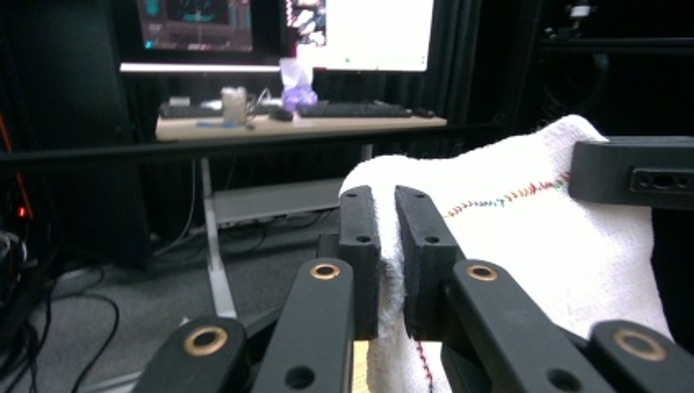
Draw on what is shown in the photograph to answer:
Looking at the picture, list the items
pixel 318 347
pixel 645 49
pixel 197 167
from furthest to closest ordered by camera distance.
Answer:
1. pixel 197 167
2. pixel 645 49
3. pixel 318 347

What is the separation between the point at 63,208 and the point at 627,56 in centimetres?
219.5

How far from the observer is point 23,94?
1.35 metres

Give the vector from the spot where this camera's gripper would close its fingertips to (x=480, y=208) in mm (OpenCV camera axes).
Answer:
(42, -3, 25)

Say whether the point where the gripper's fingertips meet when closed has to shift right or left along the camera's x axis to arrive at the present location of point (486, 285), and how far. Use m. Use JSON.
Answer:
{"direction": "right", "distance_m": 0.017}

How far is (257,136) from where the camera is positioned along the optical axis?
101.4 cm

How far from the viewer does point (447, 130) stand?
48.72 inches

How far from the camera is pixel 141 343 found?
124.5 centimetres

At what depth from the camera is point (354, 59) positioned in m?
1.52

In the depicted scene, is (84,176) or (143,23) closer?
(143,23)

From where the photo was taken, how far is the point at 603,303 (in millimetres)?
129

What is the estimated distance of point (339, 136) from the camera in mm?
1072

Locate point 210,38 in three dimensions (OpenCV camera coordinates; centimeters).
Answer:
(-50.8, -58.6, 130.8)

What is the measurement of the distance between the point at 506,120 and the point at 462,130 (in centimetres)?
21.1

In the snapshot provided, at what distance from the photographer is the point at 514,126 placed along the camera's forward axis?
1311mm

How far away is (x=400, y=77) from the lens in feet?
6.90

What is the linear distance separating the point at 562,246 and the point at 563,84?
54.34 inches

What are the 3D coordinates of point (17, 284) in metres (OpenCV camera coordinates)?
(-1.242, 0.328, 1.327)

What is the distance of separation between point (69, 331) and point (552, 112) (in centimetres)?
193.2

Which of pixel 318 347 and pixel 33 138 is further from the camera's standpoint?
pixel 33 138

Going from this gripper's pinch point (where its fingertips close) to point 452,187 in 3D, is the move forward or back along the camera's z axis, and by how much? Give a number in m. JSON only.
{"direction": "forward", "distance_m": 0.026}

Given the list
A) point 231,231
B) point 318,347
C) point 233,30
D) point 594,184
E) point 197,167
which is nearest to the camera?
point 318,347

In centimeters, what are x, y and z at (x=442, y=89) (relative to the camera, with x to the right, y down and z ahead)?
(61.3, -69.3, 228.4)

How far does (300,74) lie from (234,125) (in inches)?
18.55

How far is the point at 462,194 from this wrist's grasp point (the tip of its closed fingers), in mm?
45

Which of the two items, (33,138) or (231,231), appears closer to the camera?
(33,138)

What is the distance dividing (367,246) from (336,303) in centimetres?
2.0
